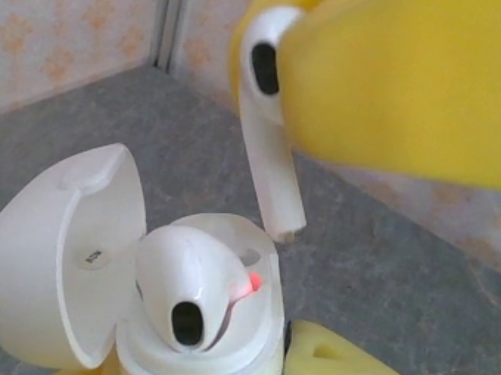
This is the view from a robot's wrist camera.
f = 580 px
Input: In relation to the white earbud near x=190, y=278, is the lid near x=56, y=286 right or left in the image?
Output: Left
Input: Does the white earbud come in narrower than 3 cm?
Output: Yes
